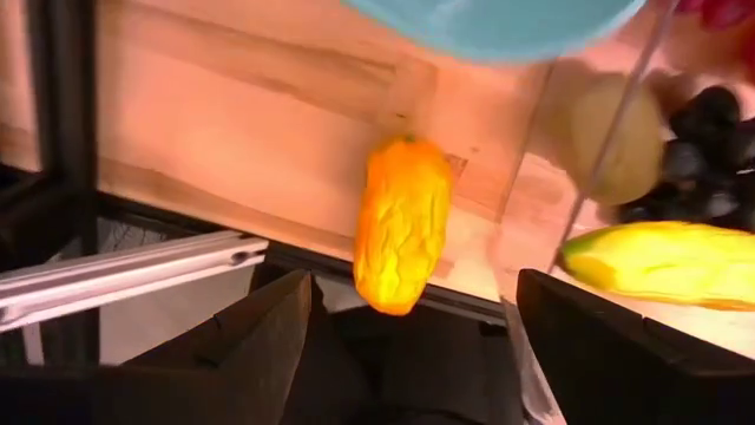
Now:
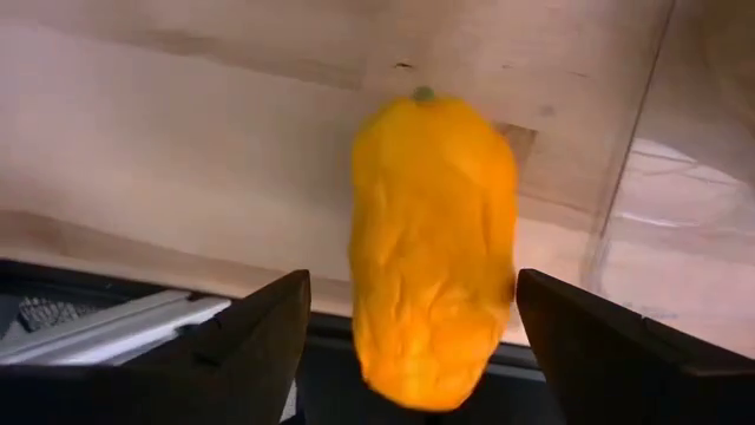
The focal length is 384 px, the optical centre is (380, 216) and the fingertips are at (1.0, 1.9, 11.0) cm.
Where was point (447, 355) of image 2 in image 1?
[404, 275]
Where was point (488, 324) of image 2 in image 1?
[427, 256]
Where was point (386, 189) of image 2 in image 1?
[385, 183]
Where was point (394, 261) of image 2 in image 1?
[387, 219]
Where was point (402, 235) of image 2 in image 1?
[391, 206]
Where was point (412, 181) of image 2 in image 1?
[399, 181]
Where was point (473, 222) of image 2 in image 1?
[426, 203]
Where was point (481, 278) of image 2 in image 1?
[427, 234]
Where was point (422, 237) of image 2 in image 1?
[400, 208]
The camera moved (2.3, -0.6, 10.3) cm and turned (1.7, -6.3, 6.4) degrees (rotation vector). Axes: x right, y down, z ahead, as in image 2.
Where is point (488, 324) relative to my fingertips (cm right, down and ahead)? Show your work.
In image 1: (427, 256)
Lens distortion: small
Corrected for the turn = (427, 256) rotated by (-1.7, 6.3, -6.4) degrees = (476, 260)
Disparity in y = 260 − 324 = -64 px
Pixels from centre = 260 − 216 = 44 px
Depth = (focal length × move down − pixels from centre × move ahead) ÷ disparity = (384 × (-0.6) − 44 × 10.3) ÷ (-64) = (-230.4 − 453.2) ÷ (-64) = -683.6 ÷ (-64) = 10.7 cm
Right of the camera = (x − centre x) × depth ÷ focal length = (488 − 380) × 10.7 ÷ 384 = 3.0 cm
Down from the camera = (y − centre y) × depth ÷ focal length = (324 − 216) × 10.7 ÷ 384 = 3.0 cm
Offset = (right, down, depth) − fingertips = (3.0, 3.0, 10.7) − (1.0, 1.9, 11.0) = (2.0, 1.1, -0.3) cm
If I closed now, would that point be between the fingertips? maybe
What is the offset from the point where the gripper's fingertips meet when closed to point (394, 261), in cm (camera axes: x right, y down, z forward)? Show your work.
In image 1: (387, 219)
Lens distortion: small
Corrected for the turn = (387, 219) rotated by (-1.7, 6.3, -6.4) degrees = (430, 227)
Disparity in x = 430 − 394 = 36 px
Pixels from centre = 430 − 380 = 50 px
Depth = (focal length × move right − pixels from centre × move ahead) ÷ disparity = (384 × 2.3 − 50 × 10.3) ÷ 36 = (883.2 − 515) ÷ 36 = 368.2 ÷ 36 = 10.2 cm
Right of the camera = (x − centre x) × depth ÷ focal length = (394 − 380) × 10.2 ÷ 384 = 0.4 cm
Down from the camera = (y − centre y) × depth ÷ focal length = (261 − 216) × 10.2 ÷ 384 = 1.2 cm
Offset = (right, down, depth) − fingertips = (0.4, 1.2, 10.2) − (1.0, 1.9, 11.0) = (-0.6, -0.7, -0.8) cm
If I closed now, would that point be between the fingertips? yes
